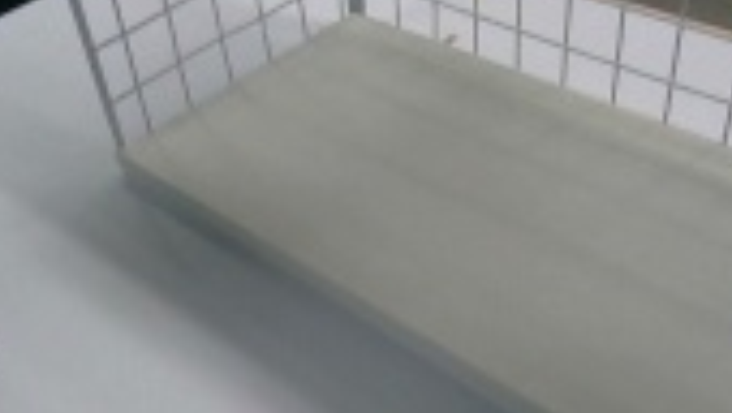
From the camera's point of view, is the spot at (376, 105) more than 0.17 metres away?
Yes.
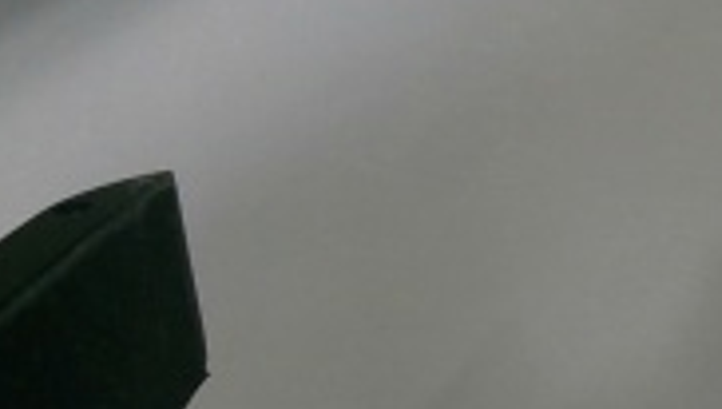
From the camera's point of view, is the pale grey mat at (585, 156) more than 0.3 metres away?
No.
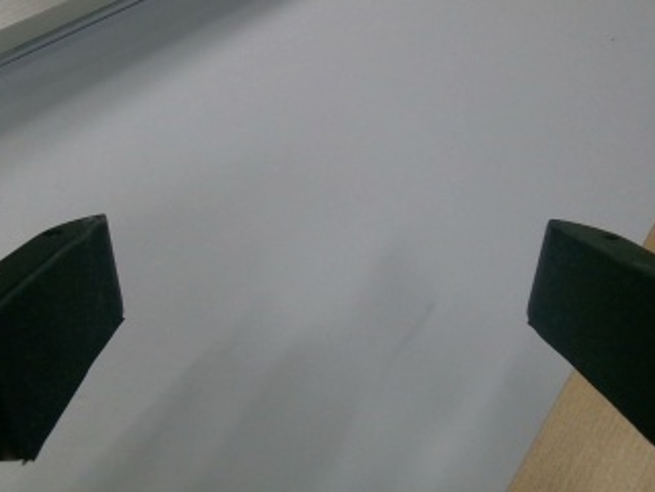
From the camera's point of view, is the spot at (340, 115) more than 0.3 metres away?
No.
